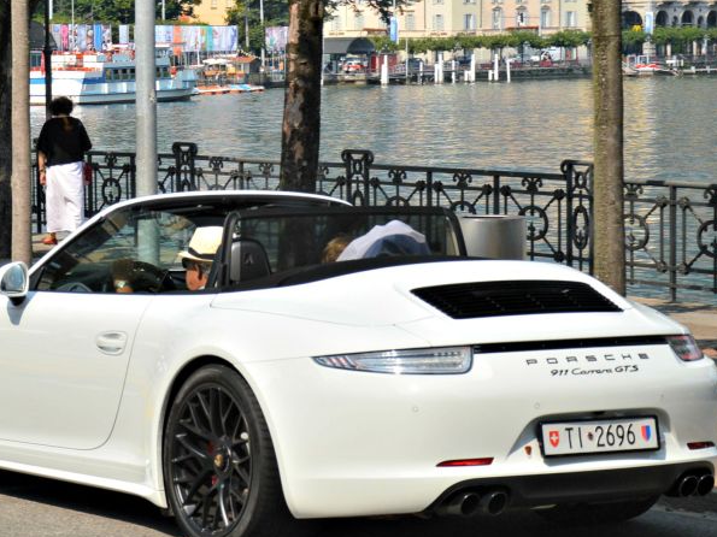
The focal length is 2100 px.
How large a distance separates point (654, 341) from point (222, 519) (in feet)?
5.89

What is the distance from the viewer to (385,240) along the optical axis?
8805 mm

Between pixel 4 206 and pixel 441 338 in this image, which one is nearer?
pixel 441 338

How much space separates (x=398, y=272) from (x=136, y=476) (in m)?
1.42

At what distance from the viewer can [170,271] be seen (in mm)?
8961

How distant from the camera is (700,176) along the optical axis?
2718 inches

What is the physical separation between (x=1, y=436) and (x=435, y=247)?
213 cm

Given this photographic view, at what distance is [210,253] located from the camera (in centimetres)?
876

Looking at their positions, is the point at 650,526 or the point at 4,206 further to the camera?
the point at 4,206

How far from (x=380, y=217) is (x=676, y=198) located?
12415mm

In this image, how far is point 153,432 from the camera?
840cm

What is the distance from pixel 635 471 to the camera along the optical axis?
791 centimetres

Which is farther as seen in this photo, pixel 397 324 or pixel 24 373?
pixel 24 373

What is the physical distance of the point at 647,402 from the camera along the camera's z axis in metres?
7.91

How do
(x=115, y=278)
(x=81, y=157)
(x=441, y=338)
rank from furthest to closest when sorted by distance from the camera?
(x=81, y=157)
(x=115, y=278)
(x=441, y=338)

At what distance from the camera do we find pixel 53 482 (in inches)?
402

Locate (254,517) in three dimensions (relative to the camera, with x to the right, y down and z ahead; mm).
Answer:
(-387, 928, 7896)

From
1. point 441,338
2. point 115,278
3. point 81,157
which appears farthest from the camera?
point 81,157

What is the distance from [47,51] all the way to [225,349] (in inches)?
699

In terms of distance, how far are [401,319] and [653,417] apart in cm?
104

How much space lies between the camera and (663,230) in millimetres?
21474

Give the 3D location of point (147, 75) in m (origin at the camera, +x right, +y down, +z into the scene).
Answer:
(-1.34, -1.23, 13.35)

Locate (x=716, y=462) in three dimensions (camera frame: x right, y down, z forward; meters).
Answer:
(1.40, 0.76, 8.29)
